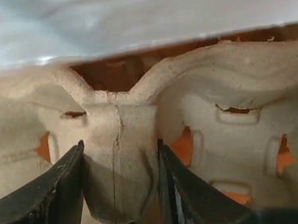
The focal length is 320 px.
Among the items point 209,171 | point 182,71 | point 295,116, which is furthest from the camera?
point 209,171

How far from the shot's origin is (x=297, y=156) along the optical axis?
0.15 metres

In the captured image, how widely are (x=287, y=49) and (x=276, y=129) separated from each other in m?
0.05

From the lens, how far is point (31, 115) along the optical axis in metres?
0.16

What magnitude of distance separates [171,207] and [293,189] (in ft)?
0.30

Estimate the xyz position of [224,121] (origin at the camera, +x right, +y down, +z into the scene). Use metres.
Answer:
(0.036, 0.004, 0.154)

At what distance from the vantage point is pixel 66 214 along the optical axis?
0.10 meters

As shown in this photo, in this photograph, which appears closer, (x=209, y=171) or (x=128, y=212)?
(x=128, y=212)

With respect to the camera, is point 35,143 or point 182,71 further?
point 35,143

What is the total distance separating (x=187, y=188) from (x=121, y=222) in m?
0.05

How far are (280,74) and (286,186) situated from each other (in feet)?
0.22

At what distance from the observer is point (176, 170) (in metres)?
0.11

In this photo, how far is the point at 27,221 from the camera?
0.07m

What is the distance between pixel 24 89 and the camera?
132mm

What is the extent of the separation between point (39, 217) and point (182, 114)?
92mm

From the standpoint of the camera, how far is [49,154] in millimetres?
178

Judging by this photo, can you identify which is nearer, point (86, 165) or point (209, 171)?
point (86, 165)

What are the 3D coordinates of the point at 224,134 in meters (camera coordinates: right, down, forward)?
(0.037, 0.011, 0.157)

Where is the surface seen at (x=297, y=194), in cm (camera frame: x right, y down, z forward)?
(7.2, 4.0, 15.7)

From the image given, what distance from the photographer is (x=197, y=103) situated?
15.1 centimetres

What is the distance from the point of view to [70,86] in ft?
0.39

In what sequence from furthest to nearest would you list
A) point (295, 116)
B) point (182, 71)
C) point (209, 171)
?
point (209, 171) > point (295, 116) > point (182, 71)

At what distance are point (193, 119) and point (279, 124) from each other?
0.04m
